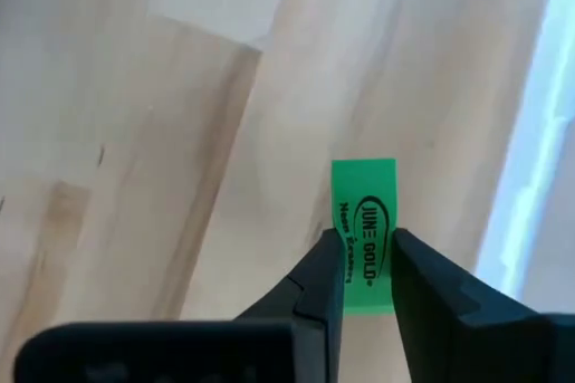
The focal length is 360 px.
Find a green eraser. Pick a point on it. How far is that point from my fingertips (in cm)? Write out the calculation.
Where the fingertips would meet: at (366, 245), depth: about 10.9 cm
Green eraser: at (363, 176), depth: about 10.4 cm
Forward = object depth - fingertip depth = 10.4 - 10.9 = -0.5 cm
Right of the fingertips: about -0.2 cm
Down from the fingertips: about -2.1 cm
Total distance = sqrt(forward^2 + right^2 + down^2) = sqrt((-0.5)^2 + (-0.2)^2 + (-2.1)^2) = 2.2 cm
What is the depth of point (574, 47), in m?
0.142
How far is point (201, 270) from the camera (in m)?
0.137
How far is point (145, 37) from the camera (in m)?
0.128
